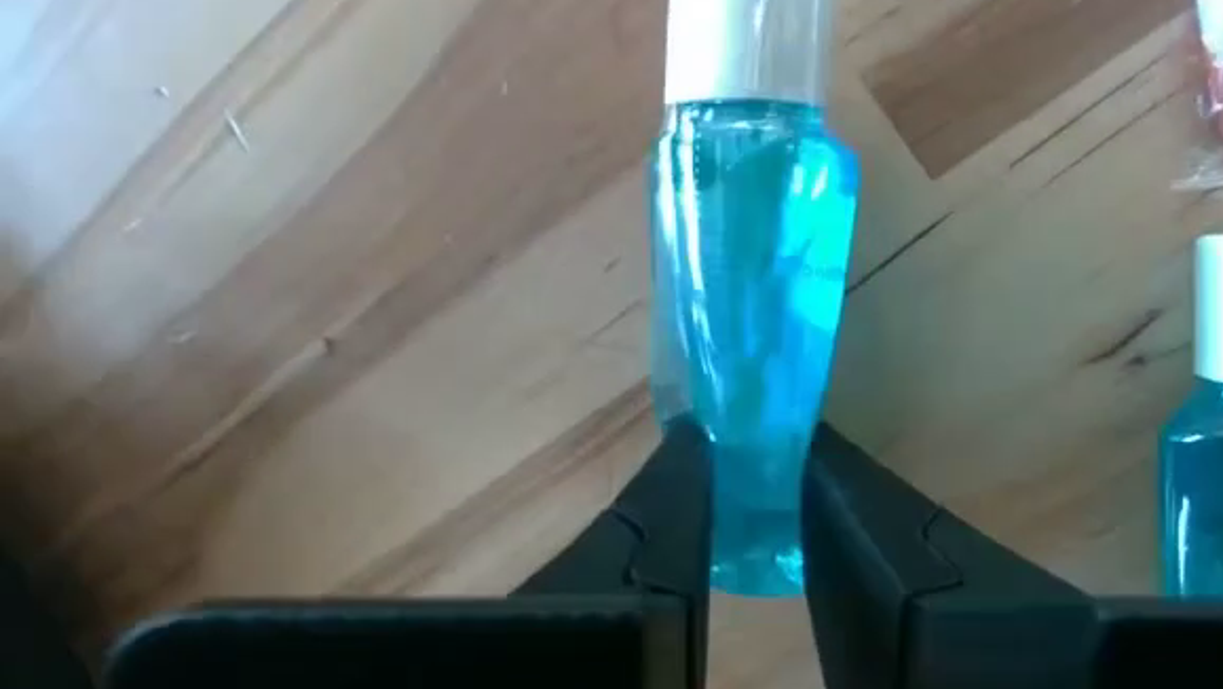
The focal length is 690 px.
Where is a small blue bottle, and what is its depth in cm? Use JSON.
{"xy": [748, 313], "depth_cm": 9.5}
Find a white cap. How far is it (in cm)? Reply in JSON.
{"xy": [744, 28], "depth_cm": 9.6}
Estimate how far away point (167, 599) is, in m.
0.155
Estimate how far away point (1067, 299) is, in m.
0.102
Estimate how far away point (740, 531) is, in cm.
9.7
